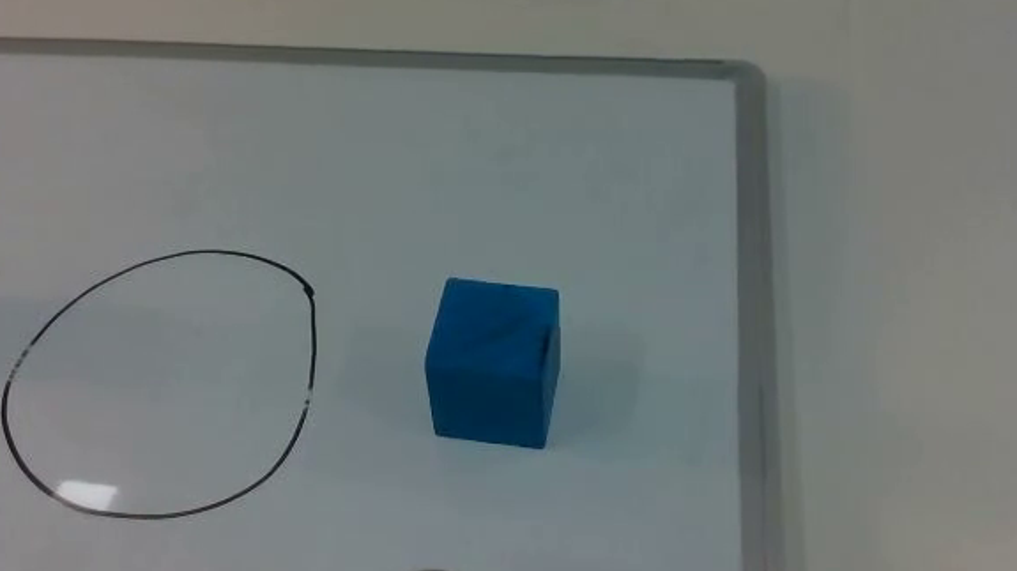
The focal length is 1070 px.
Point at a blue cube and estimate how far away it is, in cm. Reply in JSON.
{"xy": [492, 357], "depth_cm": 43.1}
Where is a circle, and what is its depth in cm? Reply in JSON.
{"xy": [154, 402], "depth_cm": 49.4}
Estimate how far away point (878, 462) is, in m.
0.462
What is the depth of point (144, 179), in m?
0.596
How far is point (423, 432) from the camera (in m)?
0.475
